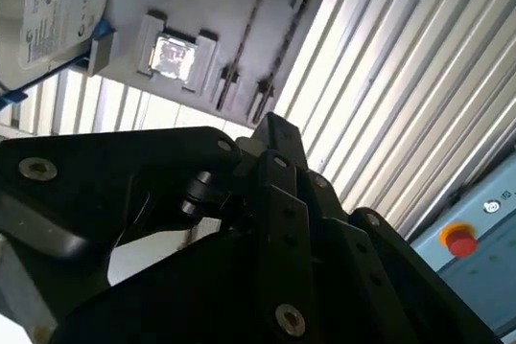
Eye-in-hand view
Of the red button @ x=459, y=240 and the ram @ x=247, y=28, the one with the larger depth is the red button.
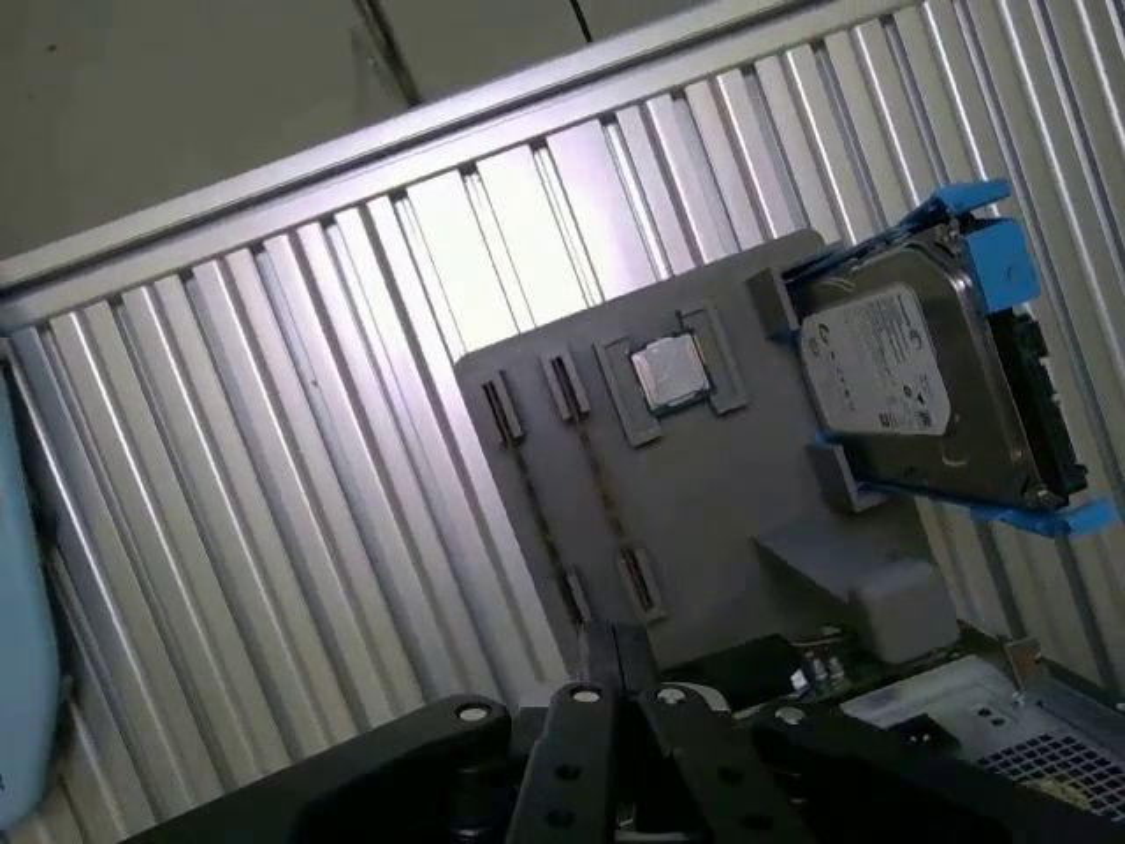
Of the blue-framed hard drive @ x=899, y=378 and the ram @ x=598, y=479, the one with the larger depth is the ram.
